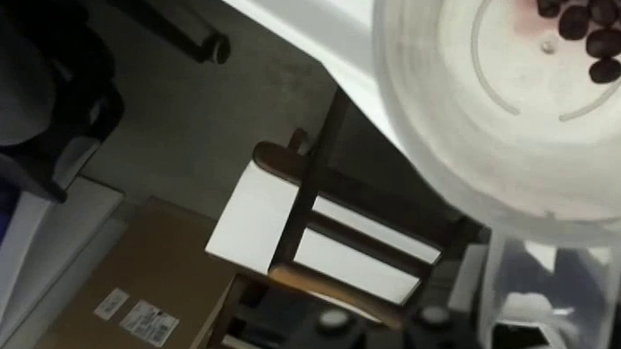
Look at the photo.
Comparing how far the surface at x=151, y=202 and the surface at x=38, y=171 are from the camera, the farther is the surface at x=151, y=202.
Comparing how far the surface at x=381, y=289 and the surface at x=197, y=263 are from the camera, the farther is the surface at x=197, y=263.
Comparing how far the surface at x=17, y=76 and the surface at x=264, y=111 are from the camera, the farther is the surface at x=264, y=111.
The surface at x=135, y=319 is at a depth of 2.15 metres.
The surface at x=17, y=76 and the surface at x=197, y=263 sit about 1.32 metres from each other.
